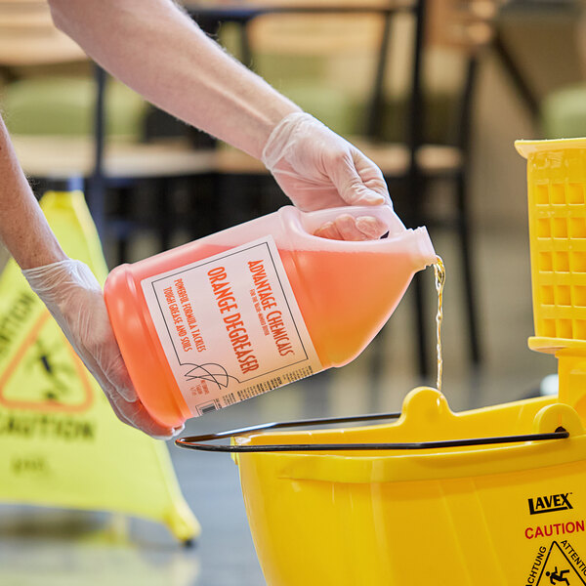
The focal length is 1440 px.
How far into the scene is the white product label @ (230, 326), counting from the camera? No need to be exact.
The depth is 4 feet.

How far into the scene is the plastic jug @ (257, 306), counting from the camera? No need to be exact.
The depth is 4 feet.

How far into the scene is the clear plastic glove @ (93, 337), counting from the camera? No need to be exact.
The depth is 4 feet.

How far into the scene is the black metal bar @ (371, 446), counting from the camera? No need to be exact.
The depth is 4 feet.

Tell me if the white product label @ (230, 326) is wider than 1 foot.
no

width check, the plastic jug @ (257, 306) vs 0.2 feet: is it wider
yes

